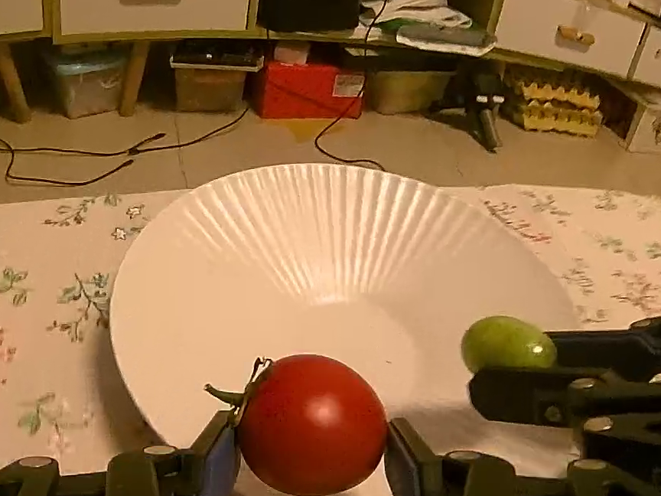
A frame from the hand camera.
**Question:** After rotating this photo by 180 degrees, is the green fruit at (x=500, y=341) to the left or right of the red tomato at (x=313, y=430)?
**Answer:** left

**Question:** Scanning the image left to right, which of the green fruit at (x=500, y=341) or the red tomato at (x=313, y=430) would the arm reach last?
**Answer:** the green fruit

